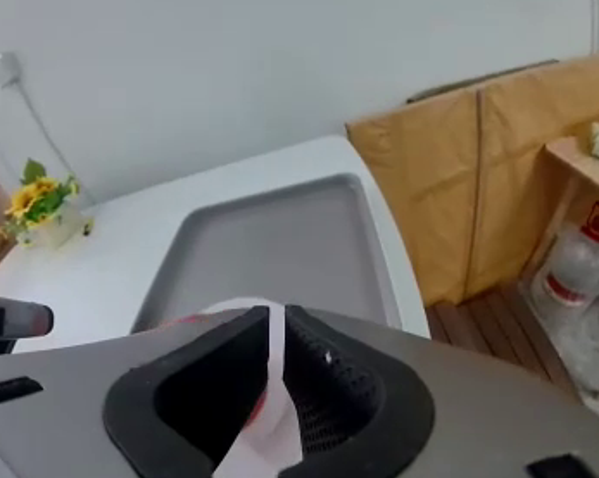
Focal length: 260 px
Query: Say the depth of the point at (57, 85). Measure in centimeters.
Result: 44.4 cm
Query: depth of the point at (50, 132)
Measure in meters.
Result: 0.527 m
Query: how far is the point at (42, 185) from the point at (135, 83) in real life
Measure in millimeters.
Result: 347 mm
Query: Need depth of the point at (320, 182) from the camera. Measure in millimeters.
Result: 328 mm
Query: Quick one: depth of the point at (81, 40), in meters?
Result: 0.384 m
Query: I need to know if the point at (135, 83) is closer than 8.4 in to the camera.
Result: no
